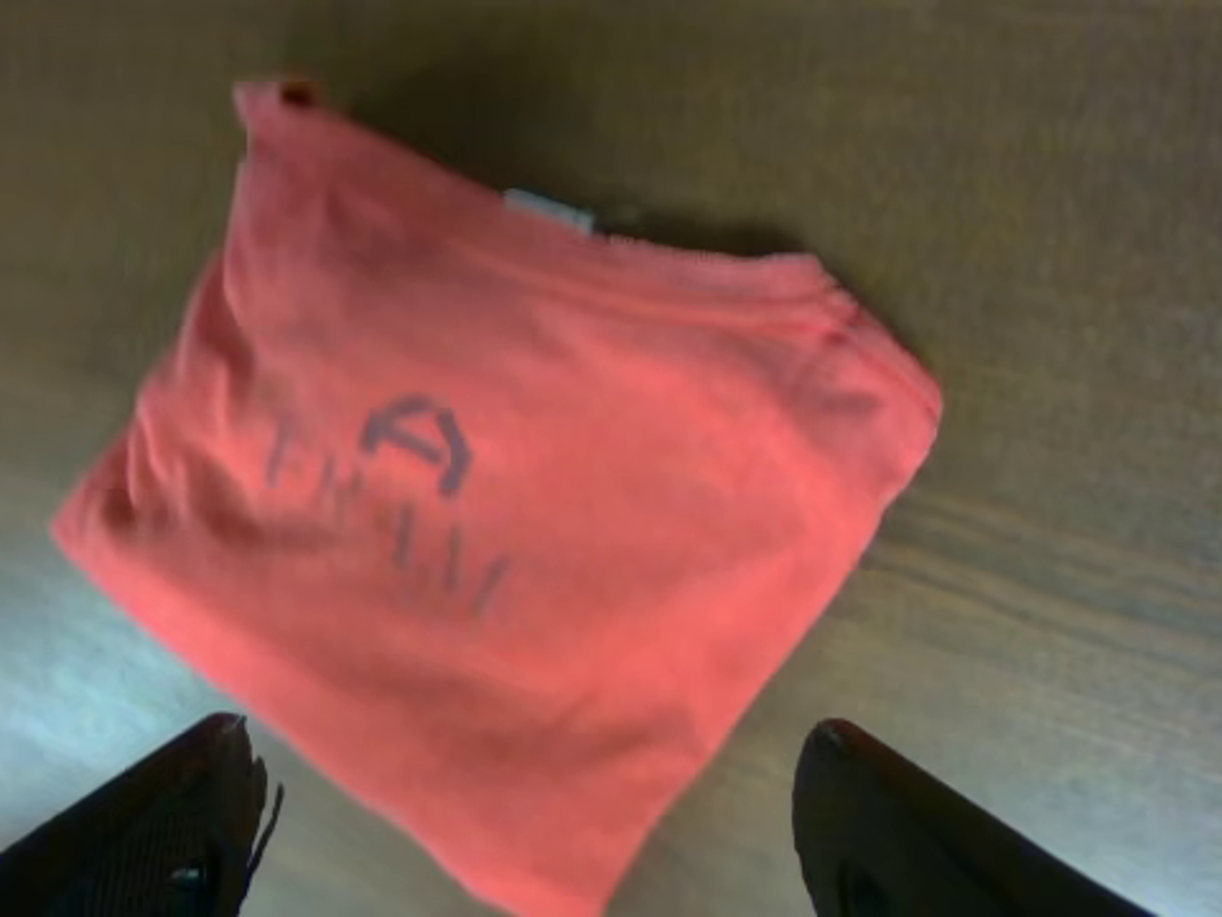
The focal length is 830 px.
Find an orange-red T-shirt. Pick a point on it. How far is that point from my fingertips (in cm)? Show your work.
Where the fingertips would meet: pixel (523, 759), depth ≈ 9.5 cm
Orange-red T-shirt: pixel (477, 505), depth ≈ 26.8 cm
Forward = object depth − fingertip depth = 26.8 − 9.5 = 17.3 cm
Right of the fingertips ≈ -1.5 cm
Down from the fingertips ≈ -1.9 cm
Straight-line distance = √(forward² + right² + down²) = √(17.3² + (-1.5)² + (-1.9)²) = 17.5 cm
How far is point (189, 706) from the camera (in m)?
0.344
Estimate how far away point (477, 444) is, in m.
0.267
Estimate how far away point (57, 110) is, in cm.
37.4
